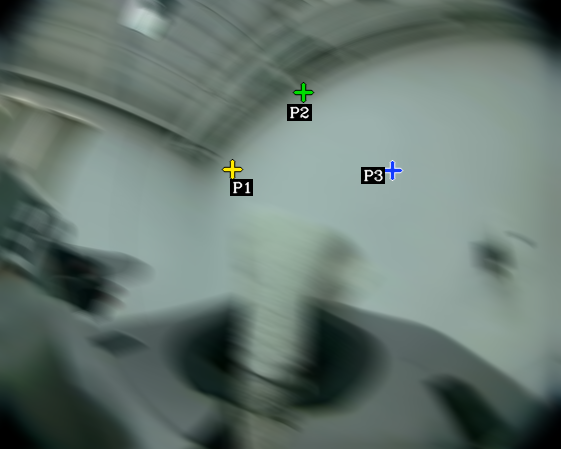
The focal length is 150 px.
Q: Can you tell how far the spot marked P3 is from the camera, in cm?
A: 58.3 centimeters.
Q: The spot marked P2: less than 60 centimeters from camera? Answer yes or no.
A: No.
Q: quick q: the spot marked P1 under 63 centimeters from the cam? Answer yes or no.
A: No.
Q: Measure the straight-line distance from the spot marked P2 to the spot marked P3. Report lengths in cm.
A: 109.6 centimeters.
